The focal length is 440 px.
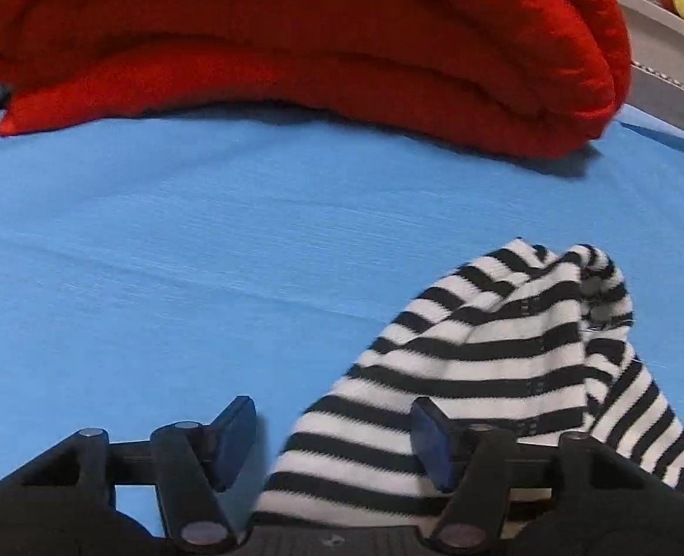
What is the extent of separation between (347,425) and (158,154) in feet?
0.79

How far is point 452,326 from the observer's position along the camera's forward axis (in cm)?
16.5

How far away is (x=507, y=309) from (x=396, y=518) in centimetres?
8.7

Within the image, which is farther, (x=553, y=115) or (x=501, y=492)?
(x=553, y=115)

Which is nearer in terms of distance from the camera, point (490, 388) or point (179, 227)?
point (490, 388)

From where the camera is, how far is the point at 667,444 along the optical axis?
0.461 ft

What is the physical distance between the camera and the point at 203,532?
0.188ft

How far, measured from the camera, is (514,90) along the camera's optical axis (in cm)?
26.5

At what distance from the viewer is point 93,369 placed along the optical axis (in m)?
0.18

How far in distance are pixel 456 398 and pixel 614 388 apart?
7.1cm

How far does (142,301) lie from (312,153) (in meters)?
0.16

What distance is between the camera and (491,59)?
0.817 ft

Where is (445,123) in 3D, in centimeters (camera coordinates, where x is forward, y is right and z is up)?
(30.4, 7.6, 11.4)

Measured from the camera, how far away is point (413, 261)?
0.24 m

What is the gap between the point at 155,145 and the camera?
0.970ft

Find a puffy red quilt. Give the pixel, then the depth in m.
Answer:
(288,19), 0.251 m

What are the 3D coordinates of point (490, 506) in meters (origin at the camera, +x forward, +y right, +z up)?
(0.065, 0.026, -0.039)

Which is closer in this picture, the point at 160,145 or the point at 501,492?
the point at 501,492
